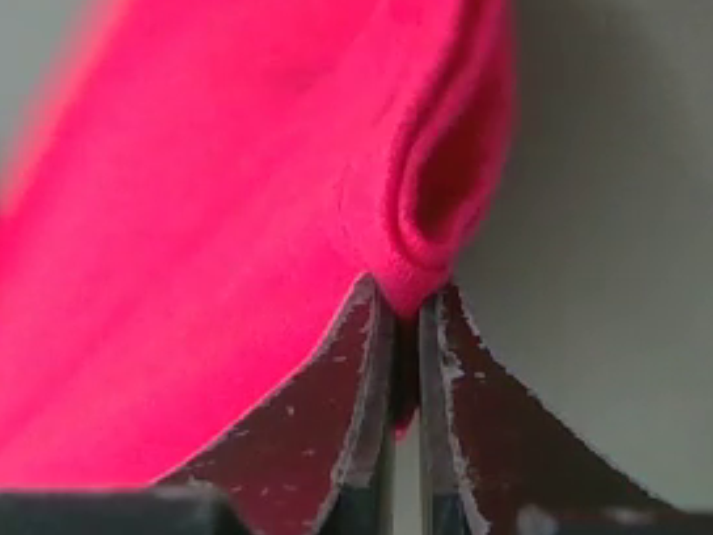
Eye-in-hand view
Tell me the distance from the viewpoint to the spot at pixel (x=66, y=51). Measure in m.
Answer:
0.474 meters
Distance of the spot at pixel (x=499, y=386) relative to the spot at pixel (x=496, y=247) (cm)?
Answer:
20.6 centimeters
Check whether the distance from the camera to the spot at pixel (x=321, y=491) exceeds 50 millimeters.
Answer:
yes
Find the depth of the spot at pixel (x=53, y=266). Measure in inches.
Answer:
18.6 inches
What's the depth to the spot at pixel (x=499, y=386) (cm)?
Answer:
9.9 centimeters
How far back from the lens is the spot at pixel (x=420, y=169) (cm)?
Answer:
15.5 centimeters
